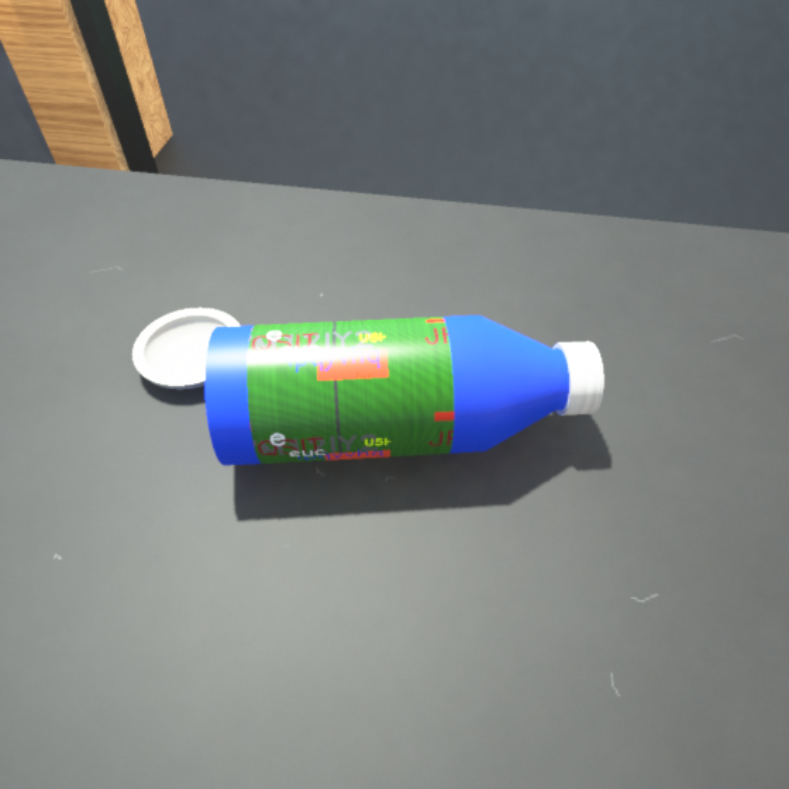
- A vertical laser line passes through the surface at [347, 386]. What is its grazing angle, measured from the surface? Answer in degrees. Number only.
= 52
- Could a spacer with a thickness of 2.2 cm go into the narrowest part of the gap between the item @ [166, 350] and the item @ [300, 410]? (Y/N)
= N.
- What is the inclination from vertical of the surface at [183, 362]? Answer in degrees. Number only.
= 90
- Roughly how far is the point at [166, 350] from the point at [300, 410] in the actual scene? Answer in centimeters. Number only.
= 11.3
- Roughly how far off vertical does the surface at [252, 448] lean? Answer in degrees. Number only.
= 2
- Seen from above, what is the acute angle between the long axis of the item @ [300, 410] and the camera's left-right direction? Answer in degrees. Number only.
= 4
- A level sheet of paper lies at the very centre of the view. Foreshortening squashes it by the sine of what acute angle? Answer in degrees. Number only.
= 50
